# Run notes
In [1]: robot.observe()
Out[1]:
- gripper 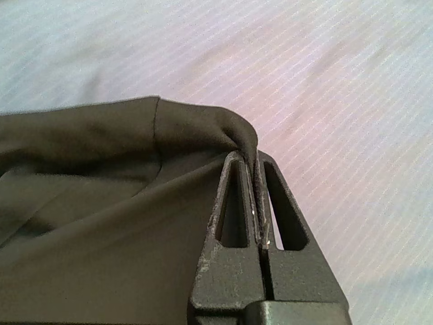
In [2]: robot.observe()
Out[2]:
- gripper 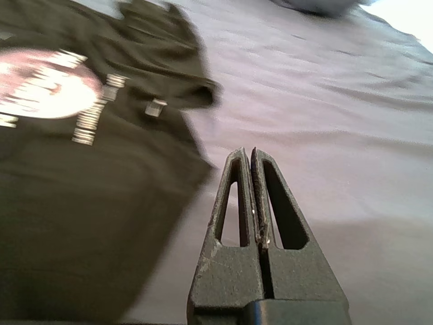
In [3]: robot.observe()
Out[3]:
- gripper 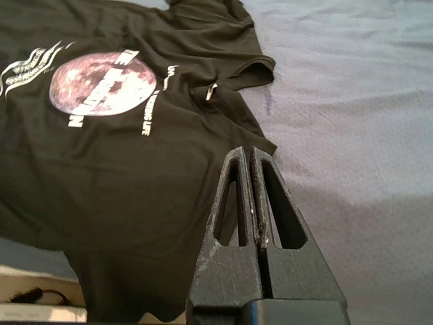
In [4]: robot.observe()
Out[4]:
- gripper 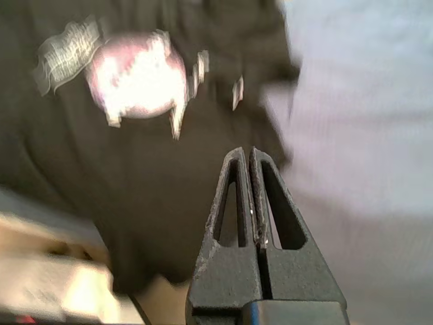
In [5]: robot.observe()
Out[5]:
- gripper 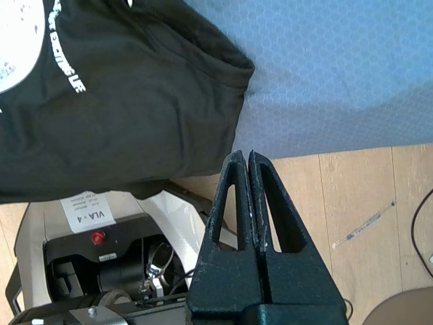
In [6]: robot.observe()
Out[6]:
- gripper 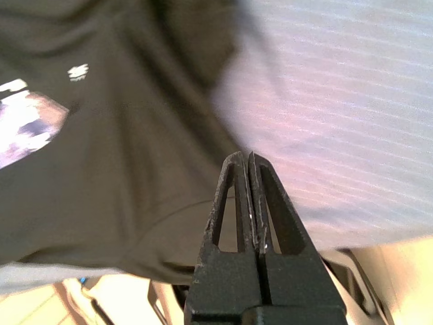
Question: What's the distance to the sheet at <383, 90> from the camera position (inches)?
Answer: It's about 6.2 inches away.

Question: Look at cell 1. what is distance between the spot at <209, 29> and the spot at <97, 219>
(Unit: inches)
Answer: They're about 6.1 inches apart.

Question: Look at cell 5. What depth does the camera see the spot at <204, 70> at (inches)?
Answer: 9.2 inches.

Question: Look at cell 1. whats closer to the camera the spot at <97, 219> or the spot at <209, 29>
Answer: The spot at <97, 219>, by the look of it.

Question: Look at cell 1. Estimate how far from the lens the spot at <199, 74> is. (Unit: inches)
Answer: The depth is 8.4 inches.

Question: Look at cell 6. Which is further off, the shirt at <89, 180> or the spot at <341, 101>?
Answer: The shirt at <89, 180> is deeper.

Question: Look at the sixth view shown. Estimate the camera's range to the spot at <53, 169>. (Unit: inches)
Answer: 9.1 inches, roughly.

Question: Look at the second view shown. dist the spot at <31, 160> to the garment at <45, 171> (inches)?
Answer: About 0.8 inches.

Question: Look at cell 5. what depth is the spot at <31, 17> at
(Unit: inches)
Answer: Roughly 8.6 inches from the viewpoint.

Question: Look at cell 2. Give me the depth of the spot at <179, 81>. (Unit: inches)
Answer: Approximately 14.7 inches.

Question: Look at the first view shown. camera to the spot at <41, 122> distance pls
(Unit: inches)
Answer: Somewhere near 6.6 inches.

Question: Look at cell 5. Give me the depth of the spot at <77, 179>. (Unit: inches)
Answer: The camera is 12.4 inches from the spot at <77, 179>.

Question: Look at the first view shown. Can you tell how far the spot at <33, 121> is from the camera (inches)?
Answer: The spot at <33, 121> sits about 6.6 inches away.

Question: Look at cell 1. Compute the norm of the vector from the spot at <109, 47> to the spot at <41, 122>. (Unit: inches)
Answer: About 2.7 inches, straight-line.

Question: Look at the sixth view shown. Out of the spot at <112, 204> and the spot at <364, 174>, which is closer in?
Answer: The nearer one is the spot at <364, 174>.

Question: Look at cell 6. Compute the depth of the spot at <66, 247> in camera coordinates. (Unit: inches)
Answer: About 10.0 inches from the camera.

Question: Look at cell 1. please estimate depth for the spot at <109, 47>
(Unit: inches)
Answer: Around 7.7 inches.

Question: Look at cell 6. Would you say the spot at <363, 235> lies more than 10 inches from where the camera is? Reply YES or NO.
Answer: NO

